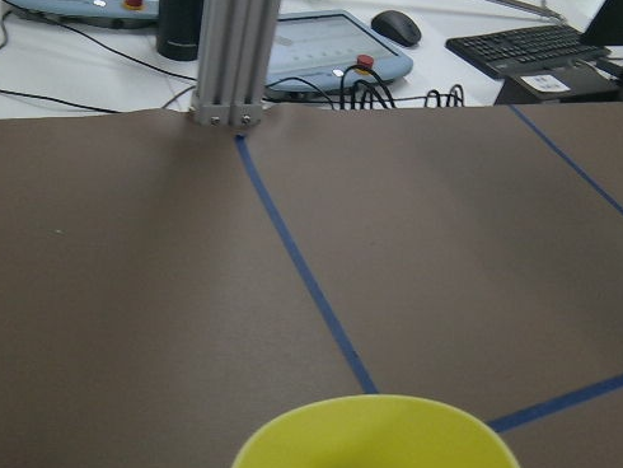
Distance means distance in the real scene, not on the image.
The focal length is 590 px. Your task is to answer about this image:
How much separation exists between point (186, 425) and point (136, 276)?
0.417 feet

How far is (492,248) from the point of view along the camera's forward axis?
55.2 cm

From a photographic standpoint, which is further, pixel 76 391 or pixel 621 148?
pixel 621 148

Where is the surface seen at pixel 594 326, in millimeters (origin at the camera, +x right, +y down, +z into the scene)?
(244, 80, 500)

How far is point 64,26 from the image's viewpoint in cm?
90.4

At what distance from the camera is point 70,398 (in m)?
0.357

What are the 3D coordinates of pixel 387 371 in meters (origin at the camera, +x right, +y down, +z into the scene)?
(0.054, 0.099, 0.419)

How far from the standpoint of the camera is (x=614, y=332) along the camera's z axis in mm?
500

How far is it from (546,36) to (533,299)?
3.033 feet

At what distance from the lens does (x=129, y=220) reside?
1.574ft

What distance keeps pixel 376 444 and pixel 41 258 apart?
0.340 metres

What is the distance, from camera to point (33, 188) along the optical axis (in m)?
0.485

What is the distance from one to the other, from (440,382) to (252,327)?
141mm

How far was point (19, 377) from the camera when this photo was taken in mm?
361

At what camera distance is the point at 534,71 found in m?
0.990

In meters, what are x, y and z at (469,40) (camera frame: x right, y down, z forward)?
(0.309, -0.378, 1.145)

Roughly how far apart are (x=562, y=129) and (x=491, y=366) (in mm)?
454

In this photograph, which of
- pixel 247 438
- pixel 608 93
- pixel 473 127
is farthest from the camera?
pixel 608 93

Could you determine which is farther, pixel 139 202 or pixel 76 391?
pixel 139 202

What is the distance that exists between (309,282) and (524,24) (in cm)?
111.4

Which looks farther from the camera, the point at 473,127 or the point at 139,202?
the point at 473,127

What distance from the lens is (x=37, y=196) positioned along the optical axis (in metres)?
0.478

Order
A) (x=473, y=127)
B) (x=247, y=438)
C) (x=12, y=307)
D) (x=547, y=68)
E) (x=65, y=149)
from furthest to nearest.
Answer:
(x=547, y=68) → (x=473, y=127) → (x=65, y=149) → (x=12, y=307) → (x=247, y=438)
